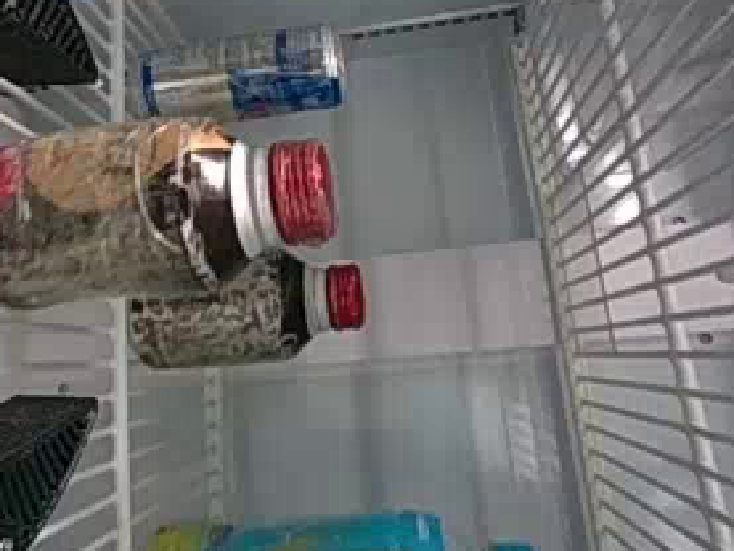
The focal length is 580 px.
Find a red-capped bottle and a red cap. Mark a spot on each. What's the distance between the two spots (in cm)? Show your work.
Red-capped bottle: pixel (245, 324), depth ≈ 30.6 cm
Red cap: pixel (303, 189), depth ≈ 19.6 cm
Offset across the image ≈ 7.0 cm
Depth offset = 30.6 − 19.6 = 11.0 cm
Total distance = √(offset across the image² + depth offset²) = √(7.0² + 11.0²) = 13.0 cm
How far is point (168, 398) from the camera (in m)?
0.408
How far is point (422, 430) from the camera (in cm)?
46.1
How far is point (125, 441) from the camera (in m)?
0.301
